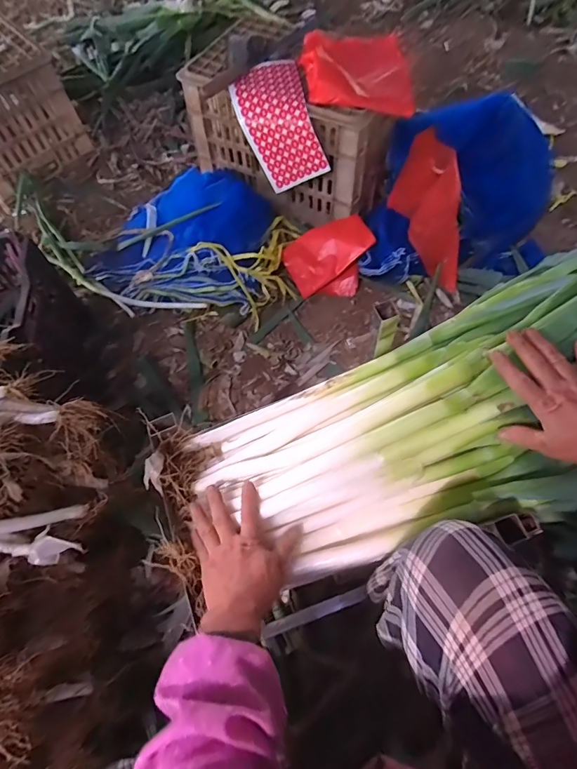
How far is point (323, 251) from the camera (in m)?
0.987
